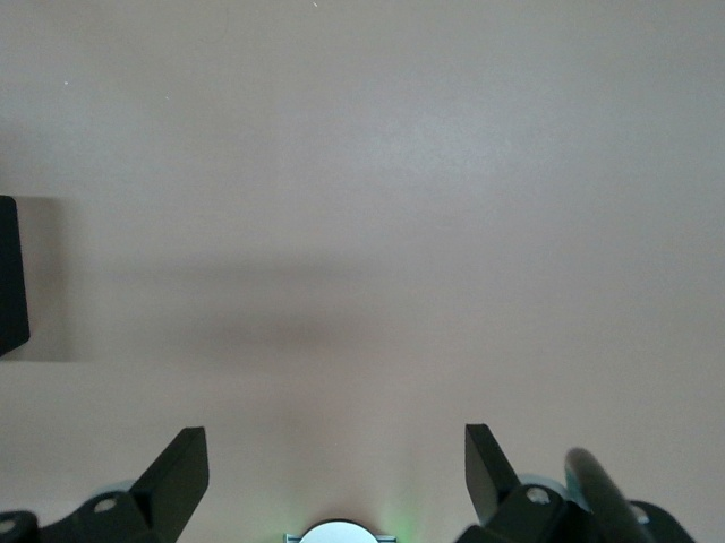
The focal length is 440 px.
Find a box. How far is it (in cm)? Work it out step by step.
Position in the image: (9, 272)
Endpoints: (15, 200), (15, 348)
Size in the image = 348 - 200 = 148 px
True size ≈ 21.9 cm
Depth = focal length × true size / size in the image = 440 × 21.9 / 148 = 65.1 cm
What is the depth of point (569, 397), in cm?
68.6
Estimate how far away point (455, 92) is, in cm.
60.9
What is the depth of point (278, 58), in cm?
60.2
